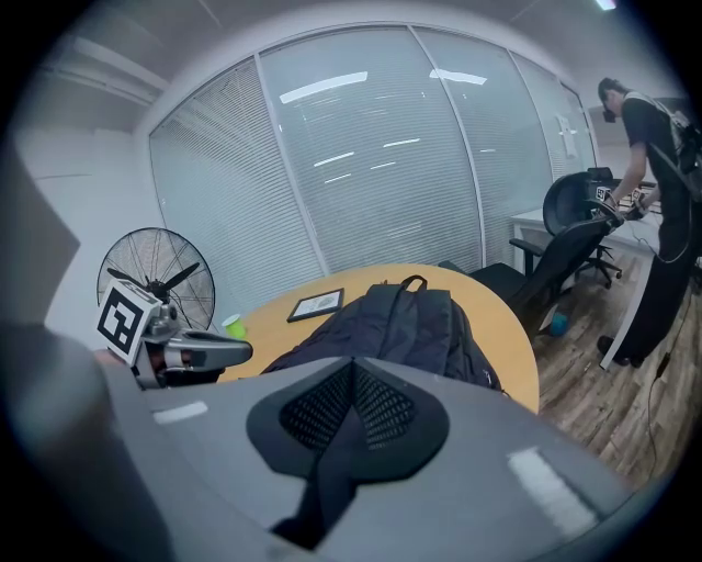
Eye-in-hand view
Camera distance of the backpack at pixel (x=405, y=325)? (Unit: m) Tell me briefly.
Seen from the camera, the backpack at pixel (x=405, y=325) lies at a depth of 0.317 meters.
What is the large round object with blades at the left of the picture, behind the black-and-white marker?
It is a fan with a wire guard.
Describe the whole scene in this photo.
This is a fisheye view of an office with a round wooden table in front of glass partitions with blinds. Several things sit on the table, and a fan stands on the left. On the right, a person wearing a headset leans over beside some black office chairs and a white desk.
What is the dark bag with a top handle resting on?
The round wooden table
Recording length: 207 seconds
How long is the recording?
The recording is 207 seconds long.
